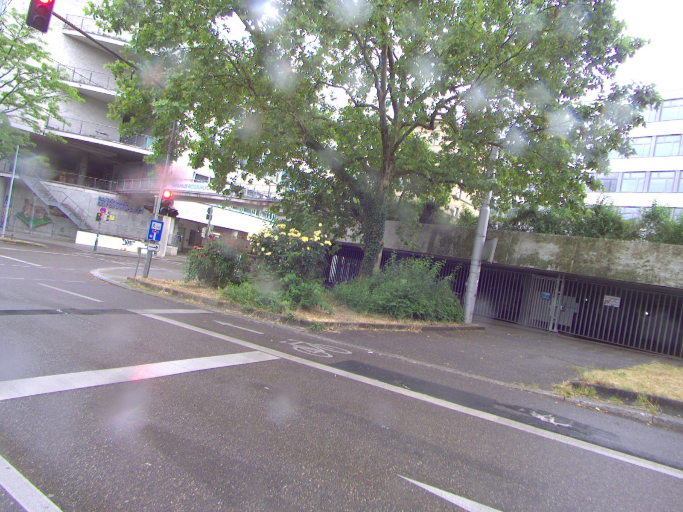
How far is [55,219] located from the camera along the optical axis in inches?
1541

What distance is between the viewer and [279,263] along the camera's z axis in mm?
11760

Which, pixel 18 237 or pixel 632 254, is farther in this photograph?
pixel 18 237

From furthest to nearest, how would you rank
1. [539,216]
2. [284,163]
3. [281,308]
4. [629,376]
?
[284,163]
[539,216]
[281,308]
[629,376]

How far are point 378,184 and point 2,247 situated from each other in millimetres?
21480

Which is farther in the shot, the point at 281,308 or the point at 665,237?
the point at 665,237

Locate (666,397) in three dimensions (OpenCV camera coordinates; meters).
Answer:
(4.85, 2.03, 5.91)

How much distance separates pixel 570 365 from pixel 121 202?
130 ft

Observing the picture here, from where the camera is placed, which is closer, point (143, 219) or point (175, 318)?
point (175, 318)

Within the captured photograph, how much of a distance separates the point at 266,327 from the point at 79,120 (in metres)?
39.7

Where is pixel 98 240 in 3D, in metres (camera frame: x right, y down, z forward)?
(-20.27, -1.26, 36.91)

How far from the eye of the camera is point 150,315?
880 centimetres

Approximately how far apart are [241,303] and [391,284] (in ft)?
15.7

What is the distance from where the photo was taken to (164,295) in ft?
40.2

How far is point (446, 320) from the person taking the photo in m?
13.8

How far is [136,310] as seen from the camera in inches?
368

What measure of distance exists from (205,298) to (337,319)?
12.3ft

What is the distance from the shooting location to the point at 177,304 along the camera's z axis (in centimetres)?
1100

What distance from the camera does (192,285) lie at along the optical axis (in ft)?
48.4

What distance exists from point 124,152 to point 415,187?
31097 millimetres

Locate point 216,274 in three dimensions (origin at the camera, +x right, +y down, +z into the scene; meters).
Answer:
(-3.98, 0.59, 13.81)

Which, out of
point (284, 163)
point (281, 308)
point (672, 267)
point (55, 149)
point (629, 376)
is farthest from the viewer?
point (55, 149)

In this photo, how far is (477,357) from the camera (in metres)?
8.59
